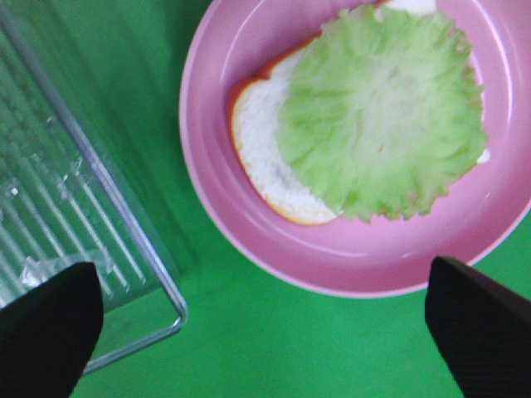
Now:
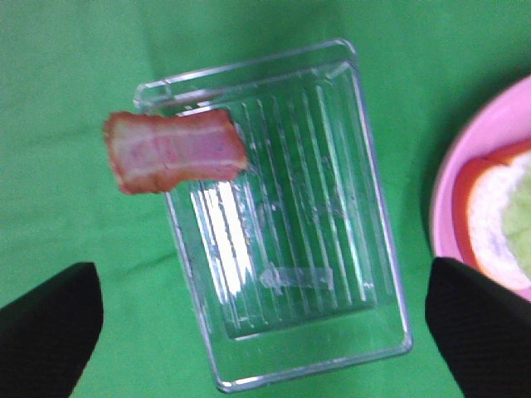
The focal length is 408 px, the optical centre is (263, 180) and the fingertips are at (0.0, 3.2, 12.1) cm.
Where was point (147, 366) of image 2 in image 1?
out of view
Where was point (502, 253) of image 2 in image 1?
[291, 184]
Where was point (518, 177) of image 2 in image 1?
[282, 90]
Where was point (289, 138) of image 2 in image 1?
out of view
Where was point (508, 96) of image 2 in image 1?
out of view
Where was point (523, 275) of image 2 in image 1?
[322, 205]
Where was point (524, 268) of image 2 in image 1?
[321, 196]
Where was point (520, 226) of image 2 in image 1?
[304, 149]
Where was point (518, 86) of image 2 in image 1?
out of view
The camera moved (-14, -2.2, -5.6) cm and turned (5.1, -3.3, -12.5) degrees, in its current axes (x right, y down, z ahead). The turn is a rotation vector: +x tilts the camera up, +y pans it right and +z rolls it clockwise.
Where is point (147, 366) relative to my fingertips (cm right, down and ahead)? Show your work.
Match in image 1: out of view, so can't triangulate
Estimated depth ≈ 31.9 cm
Right of the camera ≈ -9.0 cm
Down from the camera ≈ 14.3 cm
Offset = (right, down, depth) - fingertips = (-9.0, 14.3, 31.9) - (0.0, 3.2, 12.1) = (-9.0, 11.1, 19.8) cm
Would closing now pinch that exact spot? no
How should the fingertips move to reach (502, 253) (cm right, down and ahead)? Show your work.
Match in image 1: (291, 184)
Lens distortion: small
With the camera's turn undone = (291, 184) rotated by (-5.1, 3.3, 12.5) degrees = (309, 229)
Shift in x = 309 - 502 = -193 px
Pixels from centre = 309 - 263 = 46 px
Depth = (focal length · move right - pixels from centre · move ahead) / shift = (408 · (-14) - 46 · (-5.6)) / (-193) = (-5712 - (-257.6)) / (-193) = -5454.4 / (-193) = 28.3 cm
Right of the camera ≈ 16.4 cm
Down from the camera ≈ 4.9 cm
Offset = (right, down, depth) - fingertips = (16.4, 4.9, 28.3) - (0.0, 3.2, 12.1) = (16.4, 1.7, 16.2) cm
Would closing now pinch that exact spot? no
